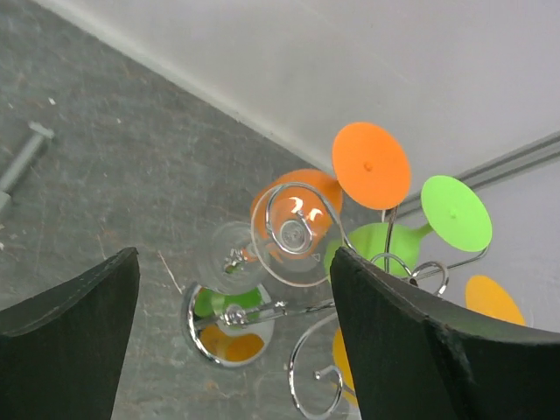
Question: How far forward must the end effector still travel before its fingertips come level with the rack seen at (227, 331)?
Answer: 12.8cm

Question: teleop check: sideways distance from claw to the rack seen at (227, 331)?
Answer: left by 1.4cm

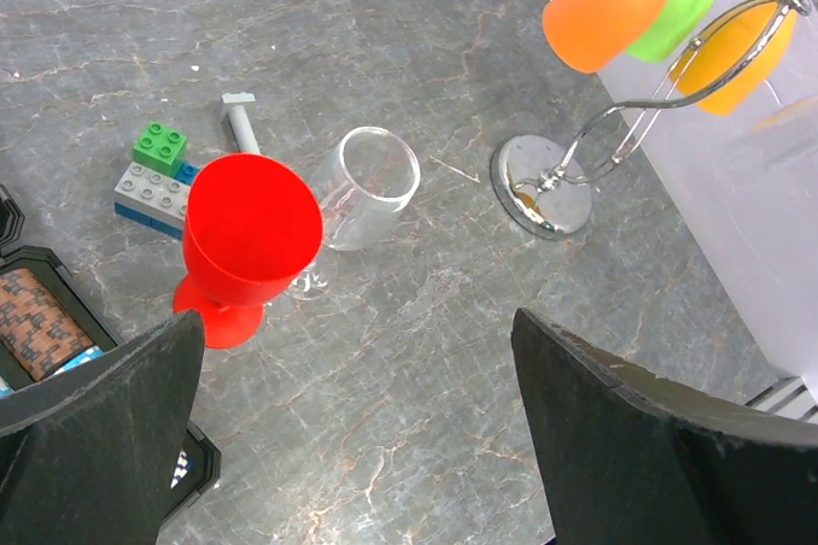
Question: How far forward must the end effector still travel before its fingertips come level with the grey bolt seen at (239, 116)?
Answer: 34.4cm

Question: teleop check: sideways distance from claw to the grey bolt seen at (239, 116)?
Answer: left by 11.9cm

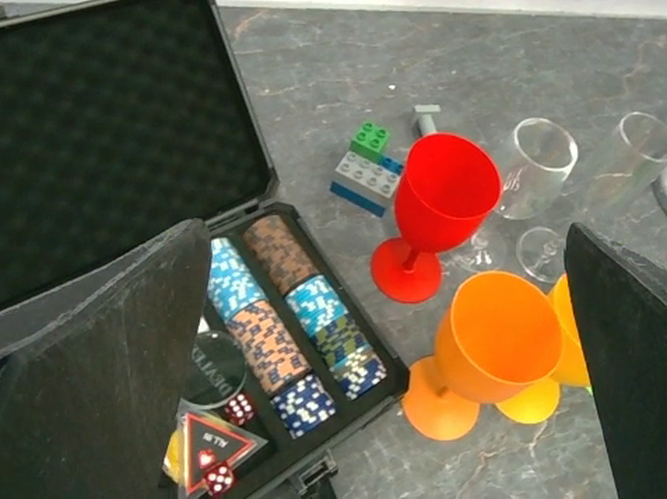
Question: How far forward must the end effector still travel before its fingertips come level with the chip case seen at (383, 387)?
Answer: 9.0cm

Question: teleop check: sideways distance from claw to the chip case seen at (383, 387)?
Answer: left by 0.9cm

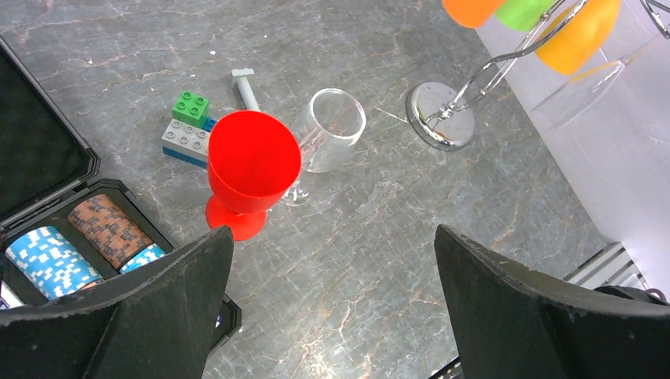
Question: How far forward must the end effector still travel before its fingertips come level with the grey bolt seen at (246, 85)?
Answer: 34.6cm

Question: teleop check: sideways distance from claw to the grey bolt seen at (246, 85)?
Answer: left by 12.9cm

